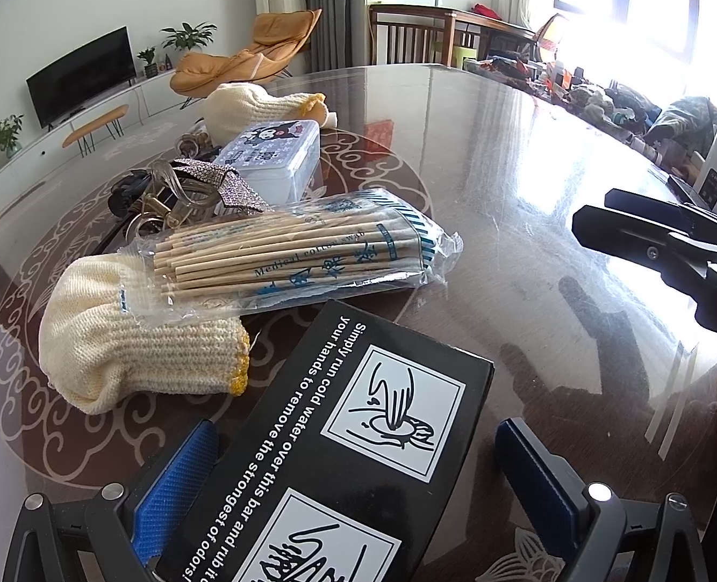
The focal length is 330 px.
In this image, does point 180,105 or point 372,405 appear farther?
point 180,105

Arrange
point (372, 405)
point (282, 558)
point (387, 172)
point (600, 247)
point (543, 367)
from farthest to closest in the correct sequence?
point (387, 172) > point (543, 367) > point (600, 247) > point (372, 405) > point (282, 558)

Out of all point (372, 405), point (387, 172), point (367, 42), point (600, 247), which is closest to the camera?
point (372, 405)

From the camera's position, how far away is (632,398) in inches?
4.53

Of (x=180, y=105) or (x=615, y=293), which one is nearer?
(x=615, y=293)

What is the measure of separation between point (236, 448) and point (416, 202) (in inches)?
7.12

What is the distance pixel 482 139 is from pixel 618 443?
0.981 ft

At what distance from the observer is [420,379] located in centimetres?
8.9

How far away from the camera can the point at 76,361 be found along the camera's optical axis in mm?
86

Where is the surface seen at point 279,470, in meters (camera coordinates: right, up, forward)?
(-0.020, -0.044, 0.071)

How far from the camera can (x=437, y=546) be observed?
0.270 feet

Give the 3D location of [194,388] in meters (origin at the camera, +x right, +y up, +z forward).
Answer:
(-0.057, -0.033, 0.102)

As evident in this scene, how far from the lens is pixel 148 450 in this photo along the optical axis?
3.89 inches

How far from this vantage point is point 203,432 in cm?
9.1

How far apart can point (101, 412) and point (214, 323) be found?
0.065 metres

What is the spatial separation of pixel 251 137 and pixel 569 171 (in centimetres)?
29.8

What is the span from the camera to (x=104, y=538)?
0.126ft

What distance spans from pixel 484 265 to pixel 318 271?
97 mm

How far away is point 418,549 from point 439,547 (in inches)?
1.39

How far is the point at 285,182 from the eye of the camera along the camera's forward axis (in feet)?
0.587

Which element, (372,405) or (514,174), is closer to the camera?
(372,405)

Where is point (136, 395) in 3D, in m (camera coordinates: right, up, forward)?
(-0.095, -0.042, 0.113)

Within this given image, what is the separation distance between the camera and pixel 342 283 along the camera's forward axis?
0.121m
